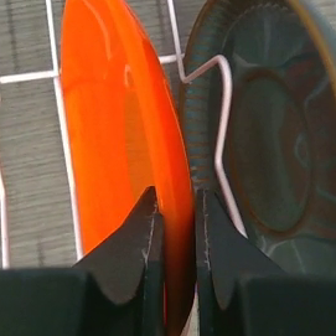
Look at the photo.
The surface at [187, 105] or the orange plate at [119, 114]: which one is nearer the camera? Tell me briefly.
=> The orange plate at [119, 114] is closer.
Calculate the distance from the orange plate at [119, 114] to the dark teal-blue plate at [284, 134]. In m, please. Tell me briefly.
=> About 0.067 metres apart.
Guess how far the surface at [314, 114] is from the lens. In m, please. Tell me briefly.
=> It's about 0.166 metres away.
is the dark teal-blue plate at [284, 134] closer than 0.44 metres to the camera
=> Yes.
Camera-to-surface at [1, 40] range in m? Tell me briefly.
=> About 0.262 metres from the camera.
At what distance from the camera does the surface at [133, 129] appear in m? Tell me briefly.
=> Looks like 0.187 metres.
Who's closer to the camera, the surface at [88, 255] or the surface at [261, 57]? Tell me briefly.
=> Looks like the surface at [88, 255].
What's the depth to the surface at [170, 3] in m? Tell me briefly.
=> Approximately 0.260 metres.
